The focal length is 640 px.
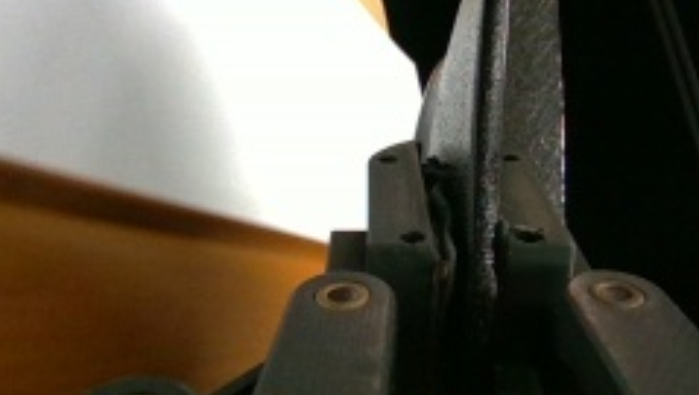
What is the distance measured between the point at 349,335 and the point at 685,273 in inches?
49.46

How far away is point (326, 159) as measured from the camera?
0.396m

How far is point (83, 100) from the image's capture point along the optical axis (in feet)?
0.703

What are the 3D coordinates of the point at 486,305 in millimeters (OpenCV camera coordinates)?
(18, 14, 81)

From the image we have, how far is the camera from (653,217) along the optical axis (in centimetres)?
118.9

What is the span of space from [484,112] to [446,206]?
17mm

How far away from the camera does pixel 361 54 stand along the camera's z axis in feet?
1.699

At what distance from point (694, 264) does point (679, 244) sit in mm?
45

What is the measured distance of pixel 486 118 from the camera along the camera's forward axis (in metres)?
0.086

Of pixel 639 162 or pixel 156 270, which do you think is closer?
pixel 156 270

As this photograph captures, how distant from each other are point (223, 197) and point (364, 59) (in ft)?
0.903

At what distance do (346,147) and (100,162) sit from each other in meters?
0.234

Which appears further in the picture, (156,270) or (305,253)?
(305,253)

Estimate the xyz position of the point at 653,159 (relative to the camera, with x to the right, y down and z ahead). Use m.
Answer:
(0.593, -0.074, 1.202)

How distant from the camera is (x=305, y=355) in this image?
0.064 metres

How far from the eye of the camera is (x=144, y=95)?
245mm

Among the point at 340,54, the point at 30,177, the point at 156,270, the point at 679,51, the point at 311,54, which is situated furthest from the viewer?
the point at 679,51

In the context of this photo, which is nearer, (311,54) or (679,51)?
(311,54)

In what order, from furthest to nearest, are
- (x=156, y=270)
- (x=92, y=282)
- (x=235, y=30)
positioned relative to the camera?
(x=235, y=30)
(x=156, y=270)
(x=92, y=282)

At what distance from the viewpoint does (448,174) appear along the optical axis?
99mm

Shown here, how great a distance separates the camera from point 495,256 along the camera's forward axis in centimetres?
8.2

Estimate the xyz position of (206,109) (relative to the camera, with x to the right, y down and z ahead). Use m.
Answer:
(-0.063, -0.039, 0.282)

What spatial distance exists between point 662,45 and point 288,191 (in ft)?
3.744
